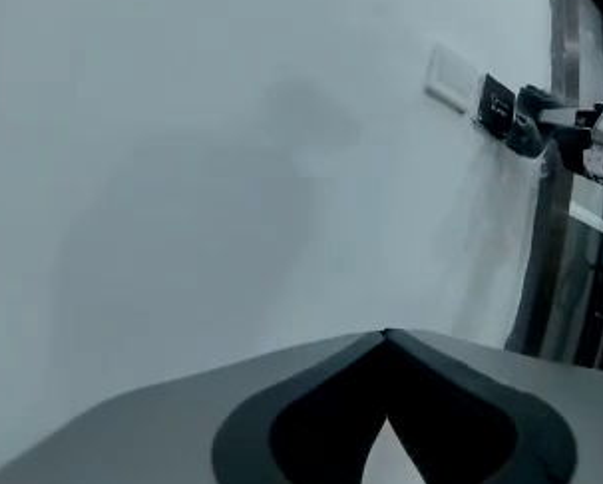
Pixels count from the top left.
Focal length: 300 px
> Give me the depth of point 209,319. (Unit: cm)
32.4
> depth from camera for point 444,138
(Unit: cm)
36.5
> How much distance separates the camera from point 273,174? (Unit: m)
0.316
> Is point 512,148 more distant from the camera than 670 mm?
no
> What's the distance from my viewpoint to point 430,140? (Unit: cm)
35.9
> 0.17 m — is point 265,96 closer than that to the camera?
no
